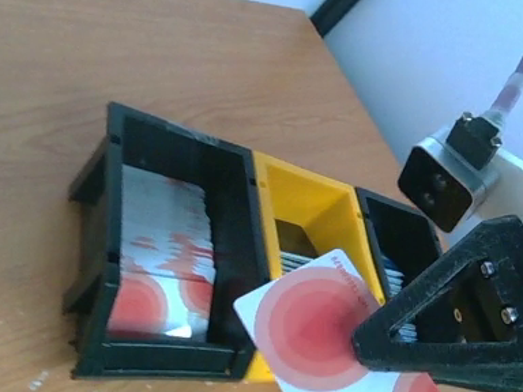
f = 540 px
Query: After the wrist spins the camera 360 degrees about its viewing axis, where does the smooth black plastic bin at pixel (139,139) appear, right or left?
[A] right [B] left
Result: B
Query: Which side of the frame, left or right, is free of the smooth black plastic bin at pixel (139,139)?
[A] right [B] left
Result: A
